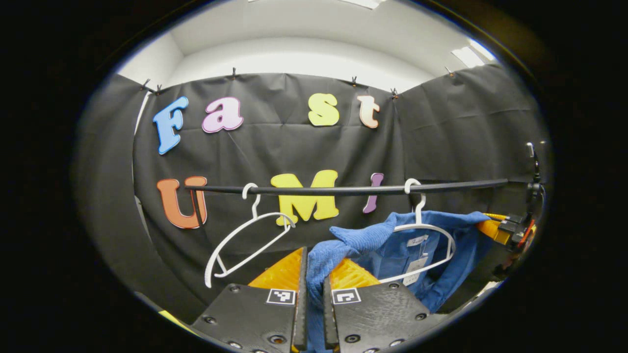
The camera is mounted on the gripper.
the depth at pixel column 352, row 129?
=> 0.802 metres
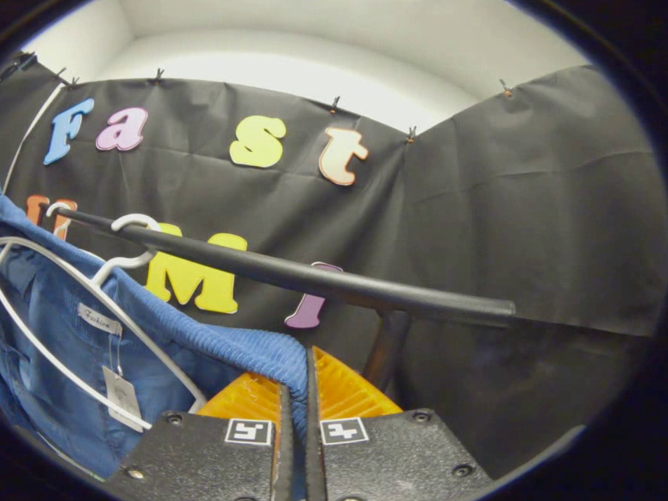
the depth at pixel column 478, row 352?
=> 0.521 metres
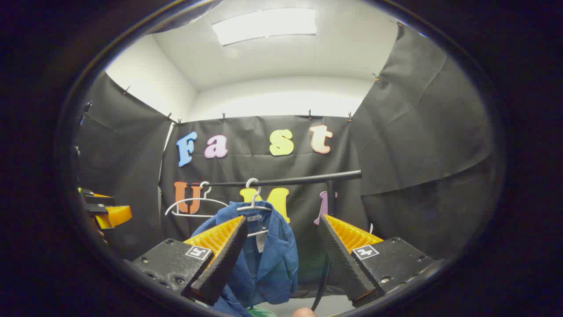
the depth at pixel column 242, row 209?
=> 0.366 metres
